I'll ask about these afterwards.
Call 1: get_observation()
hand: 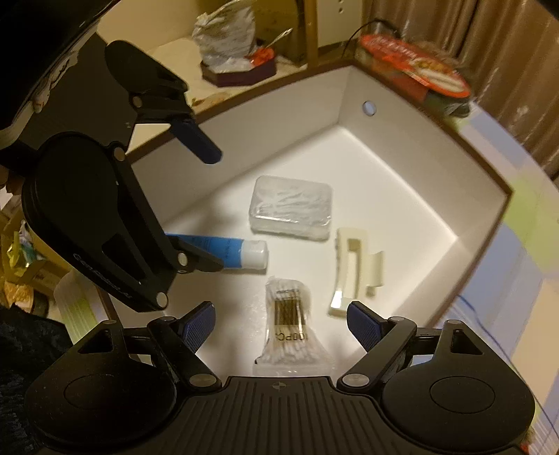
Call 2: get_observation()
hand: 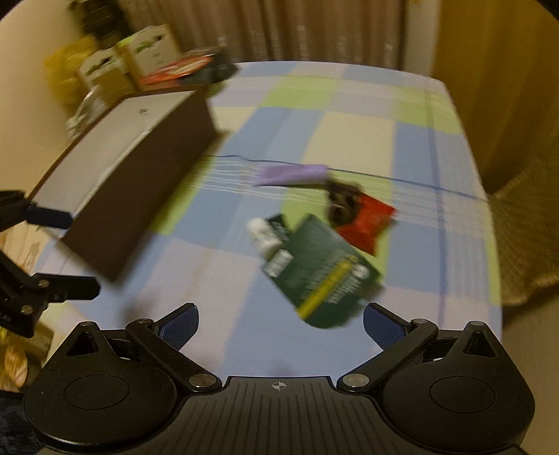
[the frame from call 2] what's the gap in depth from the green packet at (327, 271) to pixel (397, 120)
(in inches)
6.5

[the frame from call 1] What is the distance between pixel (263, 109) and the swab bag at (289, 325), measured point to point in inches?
8.2

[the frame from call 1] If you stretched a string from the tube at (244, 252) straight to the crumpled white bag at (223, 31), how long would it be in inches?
38.2

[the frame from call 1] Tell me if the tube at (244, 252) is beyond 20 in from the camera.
No.

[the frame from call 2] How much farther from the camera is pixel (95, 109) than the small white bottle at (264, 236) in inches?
24.8

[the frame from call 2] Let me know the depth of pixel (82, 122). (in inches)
36.0

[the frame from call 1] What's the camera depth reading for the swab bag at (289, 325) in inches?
8.2

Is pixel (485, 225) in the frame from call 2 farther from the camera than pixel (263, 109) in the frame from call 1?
Yes.

